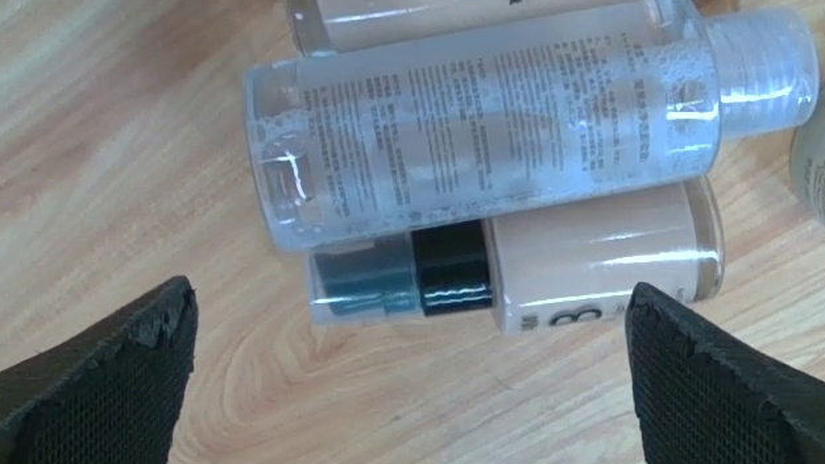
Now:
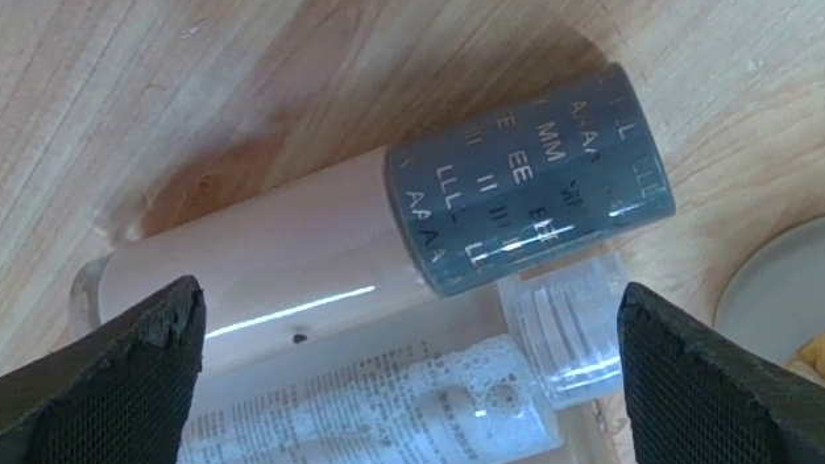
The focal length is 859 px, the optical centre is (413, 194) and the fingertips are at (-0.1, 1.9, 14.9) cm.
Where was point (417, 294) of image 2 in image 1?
out of view
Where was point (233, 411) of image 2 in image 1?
[410, 76]
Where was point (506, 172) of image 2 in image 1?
out of view
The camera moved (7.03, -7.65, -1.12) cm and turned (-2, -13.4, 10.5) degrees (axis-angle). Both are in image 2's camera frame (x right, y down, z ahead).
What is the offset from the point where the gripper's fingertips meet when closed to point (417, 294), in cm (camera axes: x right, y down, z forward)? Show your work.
Same point in image 1: out of view, so can't triangulate
Estimated depth ≈ 15.9 cm
Right of the camera = (x − centre x) × depth / focal length = (417 − 413) × 15.9 / 859 = 0.1 cm
Down from the camera = (y − centre y) × depth / focal length = (294 − 194) × 15.9 / 859 = 1.9 cm
From the fingertips = (right, down, depth) − fingertips = (0.1, 1.9, 15.9) − (-0.1, 1.9, 14.9) = (0.2, 0.0, 1.0) cm
Would the fingertips close on that exact spot? maybe
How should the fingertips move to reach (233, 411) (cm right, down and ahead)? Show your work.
Same point in image 1: (410, 76)
Lens distortion: small
With the camera's turn undone = (410, 76) rotated by (2, 13.4, -10.5) degrees = (589, 26)
Shift in y = 26 − 411 = -385 px
Pixels from centre = 26 − 194 = -168 px
Depth = (focal length × move down − pixels from centre × move ahead) / shift = (859 × (-7.65) − (-168) × (-1.12)) / (-385) = (-6571.35 − 188.16) / (-385) = -6759.51 / (-385) = 17.6 cm
Right of the camera = (x − centre x) × depth / focal length = (233 − 413) × 17.6 / 859 = -3.7 cm
Down from the camera = (y − centre y) × depth / focal length = (411 − 194) × 17.6 / 859 = 4.4 cm
From the fingertips = (right, down, depth) − fingertips = (-3.7, 4.4, 17.6) − (-0.1, 1.9, 14.9) = (-3.6, 2.5, 2.7) cm
Would the fingertips close on that exact spot? no
